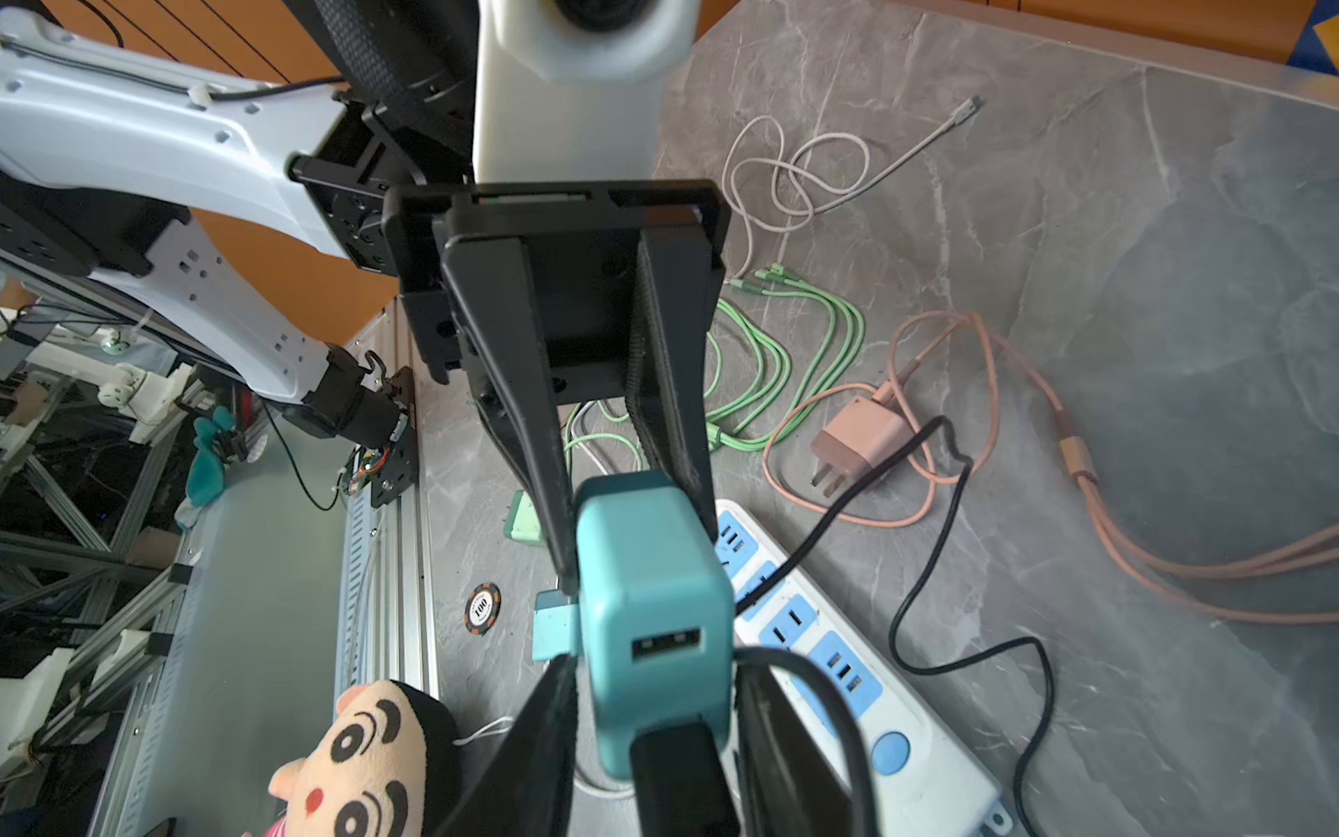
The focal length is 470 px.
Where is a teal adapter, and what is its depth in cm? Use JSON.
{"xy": [657, 594], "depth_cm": 7.6}
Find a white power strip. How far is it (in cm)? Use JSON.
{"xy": [936, 792], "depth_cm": 20.6}
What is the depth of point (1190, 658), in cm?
20.5
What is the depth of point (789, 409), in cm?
34.8
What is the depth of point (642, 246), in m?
0.129
